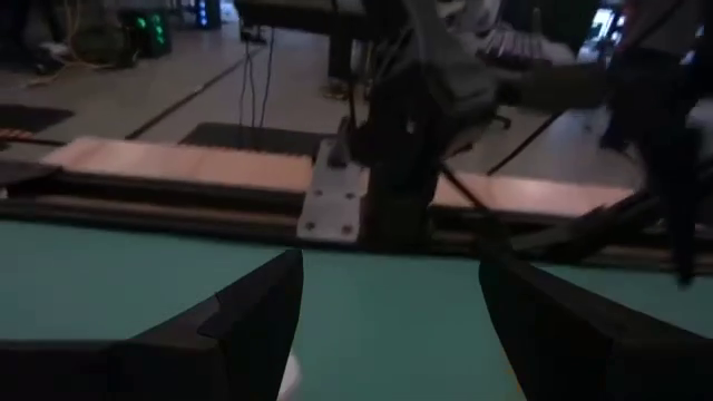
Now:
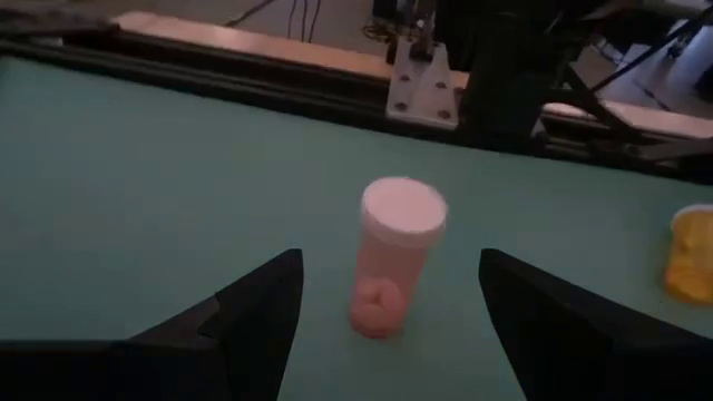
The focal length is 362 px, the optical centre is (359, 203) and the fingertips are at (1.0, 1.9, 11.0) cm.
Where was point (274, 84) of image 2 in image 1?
[203, 210]
